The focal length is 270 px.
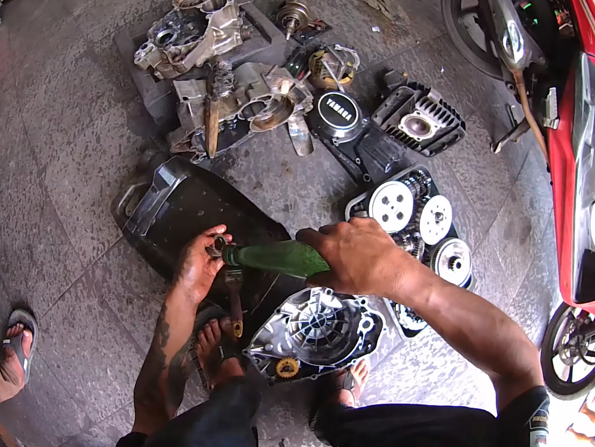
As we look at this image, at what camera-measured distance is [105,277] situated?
464 mm

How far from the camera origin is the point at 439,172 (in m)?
0.668

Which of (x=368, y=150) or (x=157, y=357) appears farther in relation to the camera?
(x=368, y=150)

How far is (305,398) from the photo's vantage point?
1.749 feet

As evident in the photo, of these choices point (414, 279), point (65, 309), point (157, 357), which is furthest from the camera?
point (65, 309)

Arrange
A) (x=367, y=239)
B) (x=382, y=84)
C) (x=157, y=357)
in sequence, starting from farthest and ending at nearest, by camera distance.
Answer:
(x=382, y=84)
(x=157, y=357)
(x=367, y=239)

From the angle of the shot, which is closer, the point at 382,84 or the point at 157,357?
the point at 157,357

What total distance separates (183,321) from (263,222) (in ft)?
0.828

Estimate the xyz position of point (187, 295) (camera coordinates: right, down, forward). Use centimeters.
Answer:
(-15.9, 10.6, 36.6)

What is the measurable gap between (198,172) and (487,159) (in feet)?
2.880

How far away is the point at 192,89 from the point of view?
1.284 feet

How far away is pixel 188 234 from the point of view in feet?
1.663

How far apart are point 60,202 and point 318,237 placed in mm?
593

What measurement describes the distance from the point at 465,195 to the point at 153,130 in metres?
0.838

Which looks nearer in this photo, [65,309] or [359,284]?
[359,284]

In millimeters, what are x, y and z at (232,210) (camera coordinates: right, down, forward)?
(-129, -25, 528)

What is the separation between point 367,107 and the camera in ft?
2.104

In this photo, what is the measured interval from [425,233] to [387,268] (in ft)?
1.173

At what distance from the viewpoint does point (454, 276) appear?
544mm

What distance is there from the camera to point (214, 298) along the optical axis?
1.654 feet

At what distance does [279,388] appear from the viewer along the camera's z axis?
52.2 centimetres

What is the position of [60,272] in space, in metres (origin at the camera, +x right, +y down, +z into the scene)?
(-0.536, 0.108, 0.435)

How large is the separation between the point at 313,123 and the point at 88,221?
0.550m
